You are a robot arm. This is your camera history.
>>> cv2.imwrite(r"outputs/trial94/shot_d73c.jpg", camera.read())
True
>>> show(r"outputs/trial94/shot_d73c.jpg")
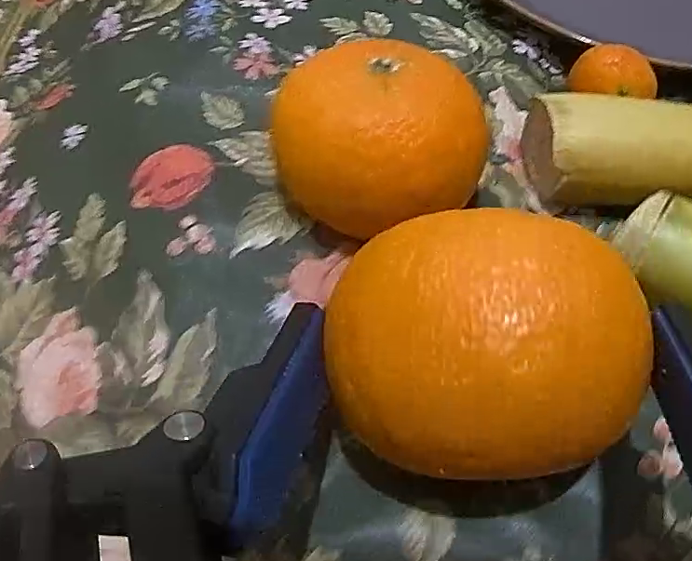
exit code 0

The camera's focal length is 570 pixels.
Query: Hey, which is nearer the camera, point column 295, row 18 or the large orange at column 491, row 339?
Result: the large orange at column 491, row 339
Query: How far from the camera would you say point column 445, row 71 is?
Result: 15.2cm
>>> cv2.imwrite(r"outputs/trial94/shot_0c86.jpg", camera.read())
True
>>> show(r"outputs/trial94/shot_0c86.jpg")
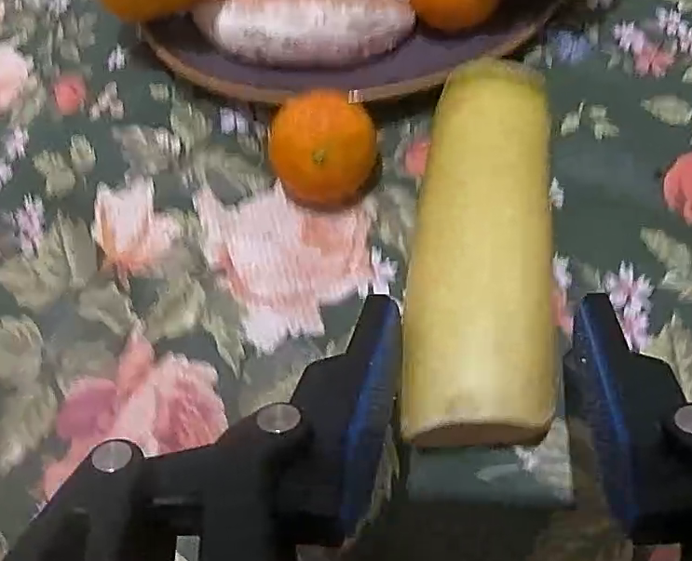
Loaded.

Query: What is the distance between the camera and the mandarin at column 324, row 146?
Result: 16.2cm
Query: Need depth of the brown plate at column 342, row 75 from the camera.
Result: 19.6cm
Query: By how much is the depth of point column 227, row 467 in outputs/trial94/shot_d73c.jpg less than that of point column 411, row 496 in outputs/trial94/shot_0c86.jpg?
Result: 5.3cm
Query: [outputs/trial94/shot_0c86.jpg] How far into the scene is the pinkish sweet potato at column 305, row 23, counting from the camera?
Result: 18.5cm
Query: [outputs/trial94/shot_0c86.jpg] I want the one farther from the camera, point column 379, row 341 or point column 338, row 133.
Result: point column 338, row 133
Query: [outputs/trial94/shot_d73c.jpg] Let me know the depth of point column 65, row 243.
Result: 16.7cm
